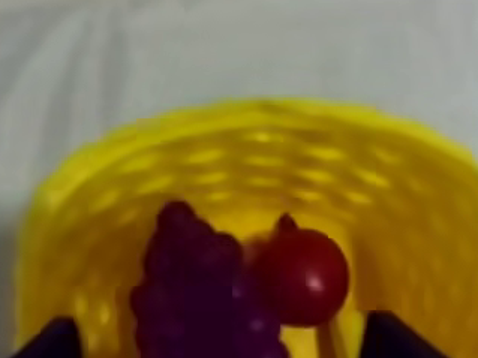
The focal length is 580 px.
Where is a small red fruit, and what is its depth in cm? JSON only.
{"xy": [304, 276], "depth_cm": 28.1}
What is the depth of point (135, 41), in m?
0.381
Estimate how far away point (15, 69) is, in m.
0.388
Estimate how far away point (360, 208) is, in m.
0.297
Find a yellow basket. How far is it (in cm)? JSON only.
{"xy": [426, 202], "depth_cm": 25.8}
